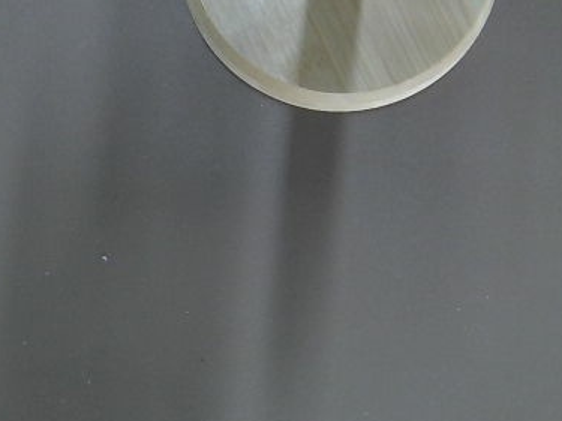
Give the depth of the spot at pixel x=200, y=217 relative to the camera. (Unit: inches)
about 12.5 in
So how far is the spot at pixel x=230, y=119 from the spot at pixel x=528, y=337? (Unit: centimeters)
about 16.8 cm
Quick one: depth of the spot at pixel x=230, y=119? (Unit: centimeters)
about 32.5 cm
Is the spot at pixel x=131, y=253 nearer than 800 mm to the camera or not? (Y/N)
Y
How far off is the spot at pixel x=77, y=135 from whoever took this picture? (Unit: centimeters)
about 31.9 cm
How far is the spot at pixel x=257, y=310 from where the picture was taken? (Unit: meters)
about 0.314 m
